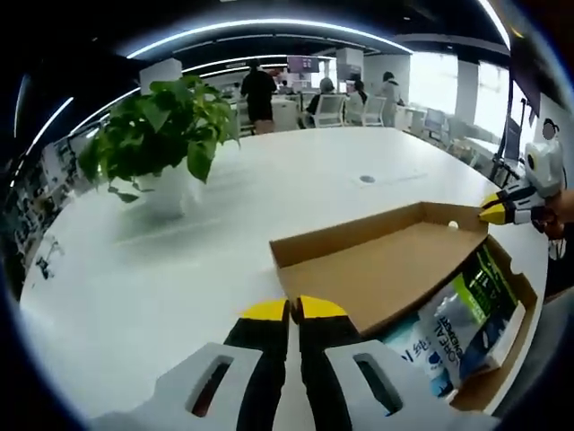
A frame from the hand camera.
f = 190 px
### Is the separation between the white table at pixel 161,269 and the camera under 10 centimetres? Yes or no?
no

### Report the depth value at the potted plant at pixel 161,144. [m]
0.246 metres

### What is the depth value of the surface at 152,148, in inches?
9.3 inches

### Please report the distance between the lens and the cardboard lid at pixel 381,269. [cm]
18.0 centimetres

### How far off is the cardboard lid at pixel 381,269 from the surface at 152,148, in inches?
14.7 inches

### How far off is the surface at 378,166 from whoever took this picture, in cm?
54.4 centimetres

